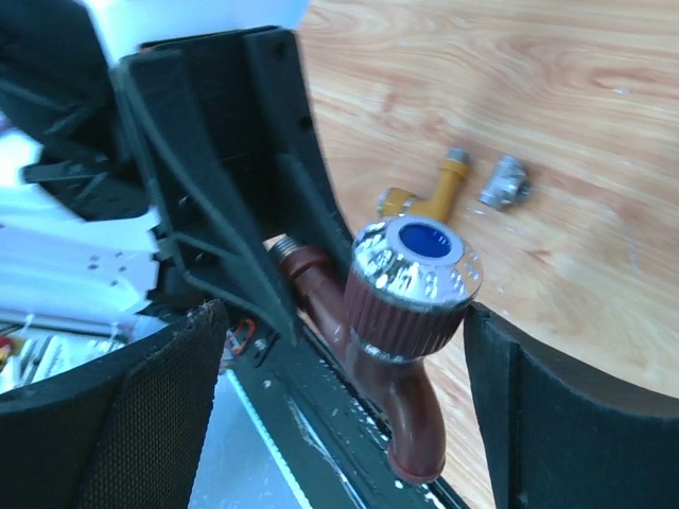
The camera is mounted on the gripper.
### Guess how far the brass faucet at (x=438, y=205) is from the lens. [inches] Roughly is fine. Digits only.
17

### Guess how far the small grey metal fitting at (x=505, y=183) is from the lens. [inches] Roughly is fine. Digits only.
15

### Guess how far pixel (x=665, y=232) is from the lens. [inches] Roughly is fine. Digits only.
12

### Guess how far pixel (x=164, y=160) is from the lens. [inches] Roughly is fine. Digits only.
7

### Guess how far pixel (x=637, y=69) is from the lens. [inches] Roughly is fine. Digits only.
14

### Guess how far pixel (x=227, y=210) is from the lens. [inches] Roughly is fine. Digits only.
7

